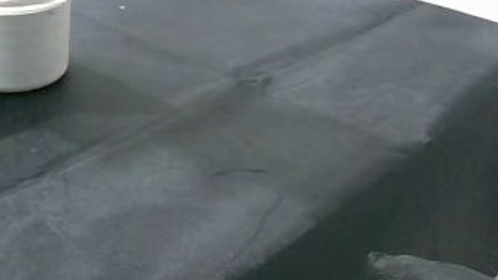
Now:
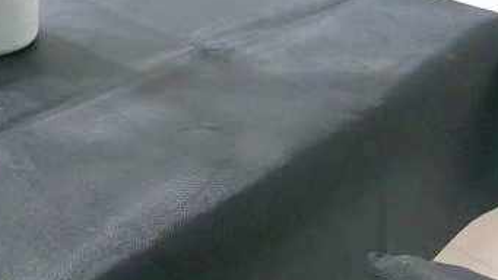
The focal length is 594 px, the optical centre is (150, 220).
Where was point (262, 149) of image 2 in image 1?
[308, 194]
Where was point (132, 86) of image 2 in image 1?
[168, 124]
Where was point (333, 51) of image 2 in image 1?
[373, 81]
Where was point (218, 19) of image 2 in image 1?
[251, 47]
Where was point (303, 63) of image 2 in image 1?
[342, 94]
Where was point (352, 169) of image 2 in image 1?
[400, 210]
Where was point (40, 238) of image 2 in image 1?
out of view
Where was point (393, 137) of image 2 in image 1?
[439, 173]
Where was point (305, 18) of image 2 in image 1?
[341, 43]
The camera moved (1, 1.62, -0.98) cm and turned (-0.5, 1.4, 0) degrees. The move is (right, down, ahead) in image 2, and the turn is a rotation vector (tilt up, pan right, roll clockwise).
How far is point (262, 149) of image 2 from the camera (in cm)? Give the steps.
Match in image 1: (308, 194)
Lens distortion: small
Without the rotation = (308, 194) rotated by (0.5, -1.4, 0) degrees = (293, 189)
Shift in y = 189 - 149 = 40 px
Pixels from centre = 189 - 220 = -31 px
Depth = (focal length × move down - pixels from centre × move ahead) / shift = (594 × 1.62 - (-31) × (-0.98)) / 40 = (962.28 - 30.38) / 40 = 931.9 / 40 = 23.3 cm
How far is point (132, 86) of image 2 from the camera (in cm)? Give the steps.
Match in image 1: (168, 124)
Lens distortion: small
Without the rotation = (168, 124) rotated by (0.5, -1.4, 0) degrees = (153, 119)
Shift in y = 119 - 86 = 33 px
Pixels from centre = 119 - 220 = -101 px
Depth = (focal length × move down - pixels from centre × move ahead) / shift = (594 × 1.62 - (-101) × (-0.98)) / 33 = (962.28 - 98.98) / 33 = 863.3 / 33 = 26.2 cm
